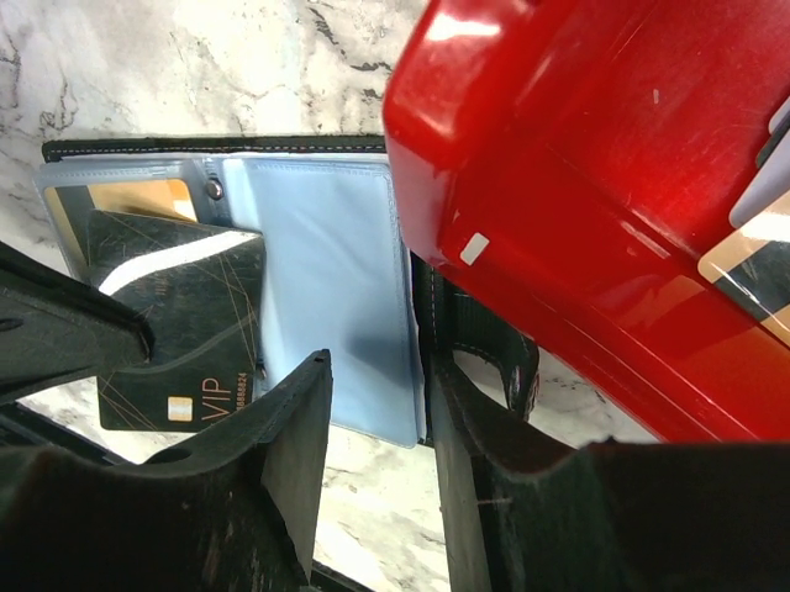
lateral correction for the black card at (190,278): left
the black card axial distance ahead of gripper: 2.8 centimetres
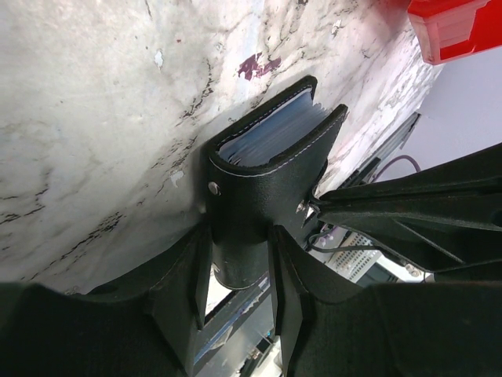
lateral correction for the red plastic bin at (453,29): right
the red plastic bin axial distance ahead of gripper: 9.9 centimetres
